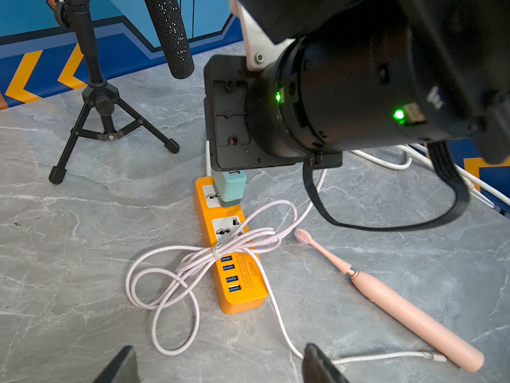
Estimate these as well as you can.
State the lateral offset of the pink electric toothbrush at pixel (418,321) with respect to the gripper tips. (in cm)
21.5 cm to the right.
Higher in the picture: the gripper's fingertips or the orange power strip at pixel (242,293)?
In the picture, the orange power strip at pixel (242,293) appears higher than the gripper's fingertips.
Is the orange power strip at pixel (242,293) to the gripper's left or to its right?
Right for the orange power strip at pixel (242,293).
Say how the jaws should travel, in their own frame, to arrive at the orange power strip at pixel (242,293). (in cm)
Move 2.1 cm to the right, 9.4 cm down and 13.1 cm forward.
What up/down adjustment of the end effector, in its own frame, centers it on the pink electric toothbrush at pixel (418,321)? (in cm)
Move the gripper 13.5 cm down.
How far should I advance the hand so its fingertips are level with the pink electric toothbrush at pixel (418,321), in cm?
Estimated 13.4 cm.
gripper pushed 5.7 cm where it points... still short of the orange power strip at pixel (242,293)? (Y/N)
Y
